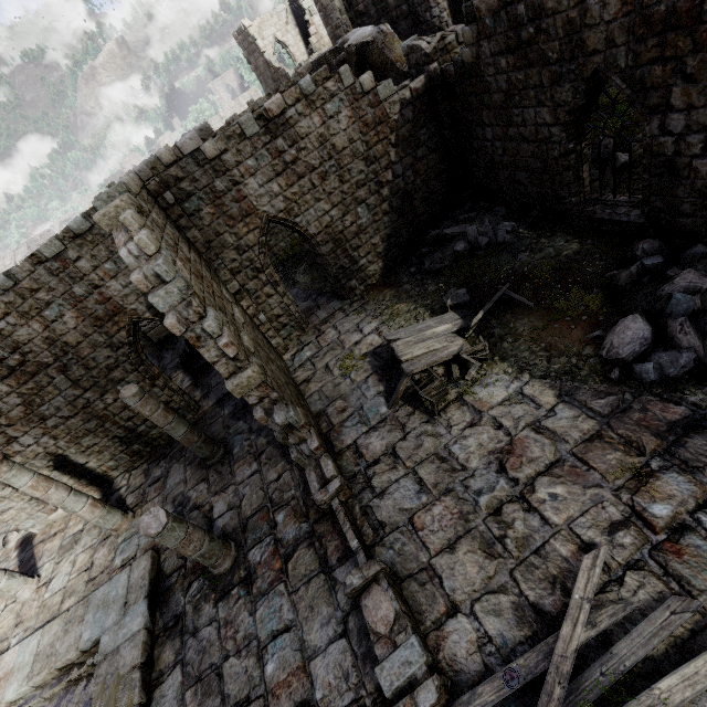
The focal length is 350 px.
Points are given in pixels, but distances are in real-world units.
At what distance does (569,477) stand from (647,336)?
10.1 feet

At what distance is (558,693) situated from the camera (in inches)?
169

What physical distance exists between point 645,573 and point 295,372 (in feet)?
31.5

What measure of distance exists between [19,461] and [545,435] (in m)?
15.5

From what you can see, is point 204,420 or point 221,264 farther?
point 204,420

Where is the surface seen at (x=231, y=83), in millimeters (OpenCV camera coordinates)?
(-24021, -53150, 69562)

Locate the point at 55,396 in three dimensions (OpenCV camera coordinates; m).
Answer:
(-9.36, 1.34, 11.12)

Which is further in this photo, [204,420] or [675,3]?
[204,420]

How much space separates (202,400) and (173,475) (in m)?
3.13

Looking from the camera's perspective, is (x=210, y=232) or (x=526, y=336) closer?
(x=526, y=336)

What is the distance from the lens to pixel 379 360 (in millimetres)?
10508

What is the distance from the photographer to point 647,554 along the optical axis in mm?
4922

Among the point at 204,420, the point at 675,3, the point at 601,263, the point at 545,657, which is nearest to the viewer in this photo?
the point at 545,657

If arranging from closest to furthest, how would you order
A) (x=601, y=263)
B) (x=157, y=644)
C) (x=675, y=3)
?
(x=675, y=3), (x=157, y=644), (x=601, y=263)

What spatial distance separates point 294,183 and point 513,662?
1183 cm

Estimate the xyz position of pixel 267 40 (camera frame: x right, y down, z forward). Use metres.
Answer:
(-6.46, -23.64, 26.69)

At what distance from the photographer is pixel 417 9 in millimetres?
16141

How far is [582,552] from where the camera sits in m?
5.25

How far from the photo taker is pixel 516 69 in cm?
843

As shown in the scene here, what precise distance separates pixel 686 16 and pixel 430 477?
8728 mm

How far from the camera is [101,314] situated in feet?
34.6

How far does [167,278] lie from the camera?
6504mm

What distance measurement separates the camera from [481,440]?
7.27m
